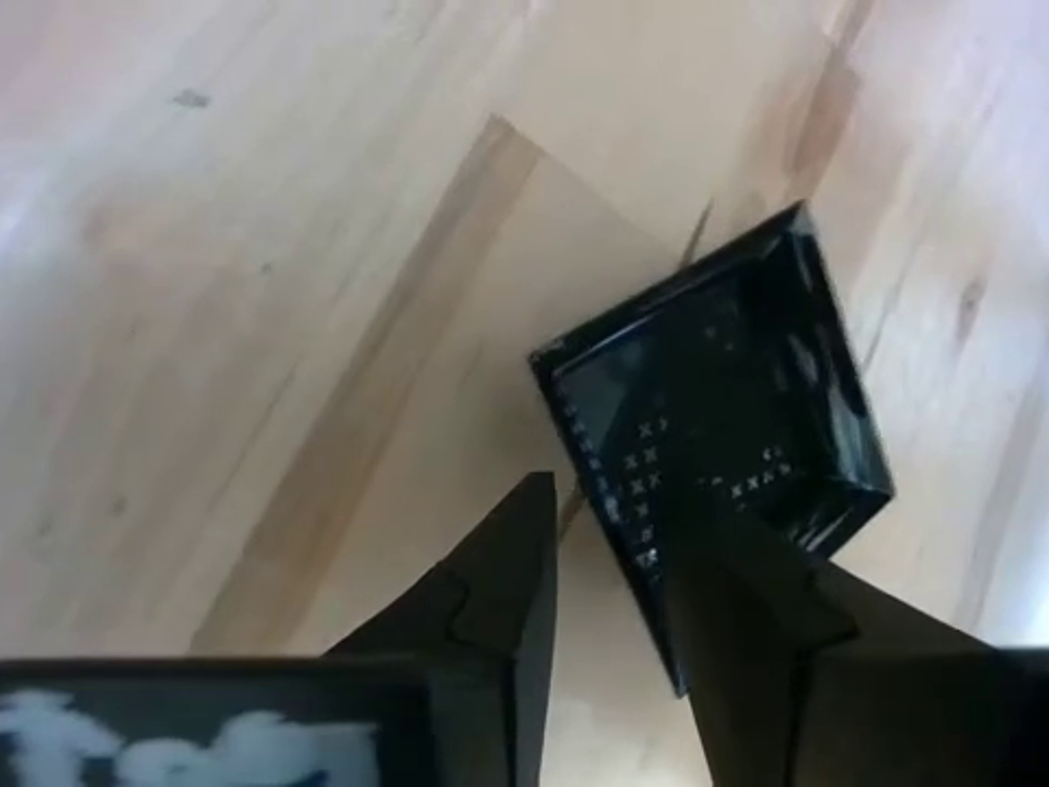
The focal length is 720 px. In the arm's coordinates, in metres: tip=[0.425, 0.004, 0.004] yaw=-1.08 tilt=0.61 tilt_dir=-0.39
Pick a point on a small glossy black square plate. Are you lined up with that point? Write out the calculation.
Small glossy black square plate: at (722, 416)
Where the gripper would land, going straight down: (585, 505)
Offset right in the picture ≈ 0.029 m
Offset up in the picture ≈ 0.015 m
Picture right, in the arm's axes = (cos(yaw), sin(yaw)) = (cos(-1.08), sin(-1.08)) = (0.471, -0.882)
Picture up, in the arm's axes = (-sin(yaw), cos(yaw)) = (0.882, 0.471)
Move = offset right × picture right + offset up × picture up = 0.029 × (0.471, -0.882) + 0.015 × (0.882, 0.471) = (0.027, -0.019) m
Goal = tip + move = (0.425, 0.004) + (0.027, -0.019) = (0.452, -0.015) m
Distance to move = √(0.027² + (-0.019)²) = 0.033 m
Lined up (within 0.02 m)? 0.033 ≥ 0.02, so no
